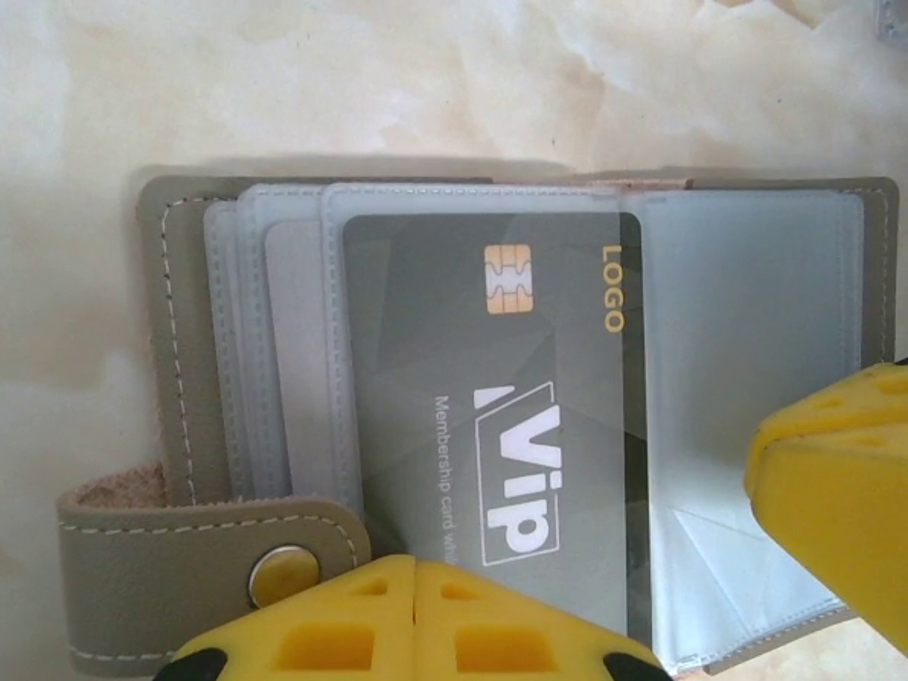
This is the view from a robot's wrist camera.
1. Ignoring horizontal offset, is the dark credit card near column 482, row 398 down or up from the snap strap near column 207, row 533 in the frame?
up
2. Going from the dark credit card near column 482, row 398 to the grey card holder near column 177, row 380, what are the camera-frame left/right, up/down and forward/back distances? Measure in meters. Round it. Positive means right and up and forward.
-0.05, +0.00, -0.01
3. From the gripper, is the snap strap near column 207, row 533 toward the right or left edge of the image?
left
